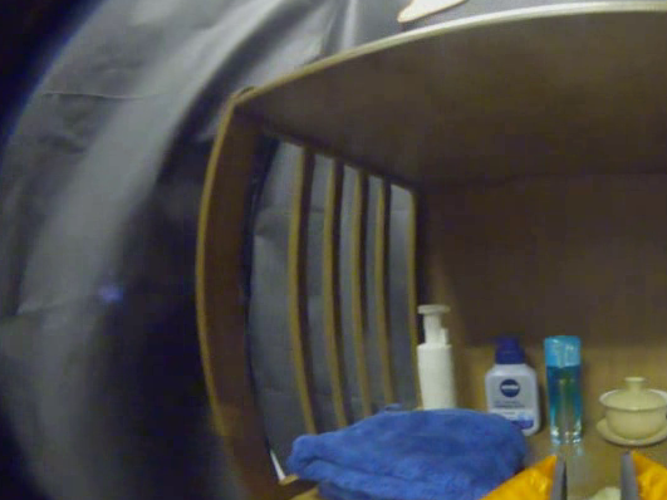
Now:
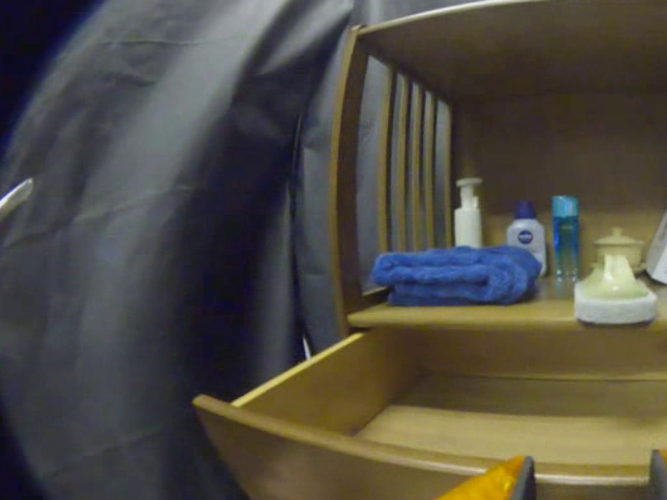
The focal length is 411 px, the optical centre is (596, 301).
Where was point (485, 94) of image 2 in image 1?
[457, 177]
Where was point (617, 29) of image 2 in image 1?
[634, 80]
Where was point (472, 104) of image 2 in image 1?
[445, 191]
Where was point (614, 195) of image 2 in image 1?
[631, 320]
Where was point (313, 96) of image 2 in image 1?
[270, 166]
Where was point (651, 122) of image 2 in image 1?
out of view
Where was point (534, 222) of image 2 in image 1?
[522, 368]
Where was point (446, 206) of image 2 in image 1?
[409, 336]
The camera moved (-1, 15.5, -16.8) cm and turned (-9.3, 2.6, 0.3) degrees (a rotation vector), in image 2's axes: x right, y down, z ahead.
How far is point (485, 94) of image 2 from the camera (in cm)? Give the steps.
Same point in image 1: (457, 177)
Lens distortion: too large to triangulate
Estimated depth ≈ 61.9 cm
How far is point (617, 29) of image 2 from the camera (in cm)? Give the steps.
Same point in image 1: (634, 80)
Lens distortion: too large to triangulate
Estimated depth ≈ 40.1 cm
